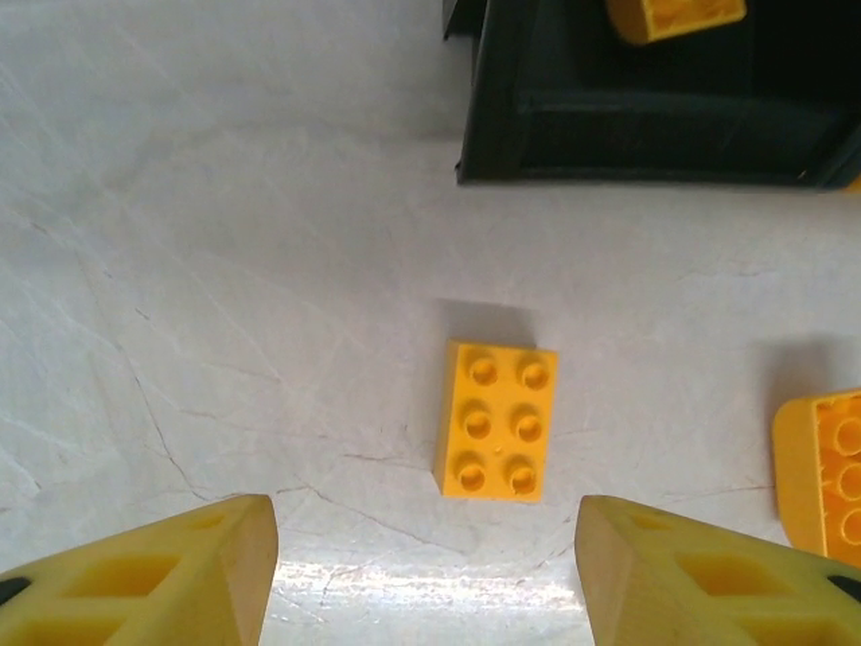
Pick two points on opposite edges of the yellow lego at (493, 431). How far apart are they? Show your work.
Real size ≈ 4.7 cm
Edge pixels: (486, 499), (503, 347)
Size in the image = √((503 - 486)² + (499 - 347)²) = 153 px
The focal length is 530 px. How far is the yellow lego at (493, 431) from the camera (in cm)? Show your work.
Depth = focal length · real size / size in the image = 530 · 4.7 / 153 = 16.3 cm
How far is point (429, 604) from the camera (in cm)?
18.3
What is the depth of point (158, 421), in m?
0.167
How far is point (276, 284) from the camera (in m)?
0.170
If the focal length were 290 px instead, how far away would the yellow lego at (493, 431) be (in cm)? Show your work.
Depth = focal length · real size / size in the image = 290 · 4.7 / 153 = 8.9 cm
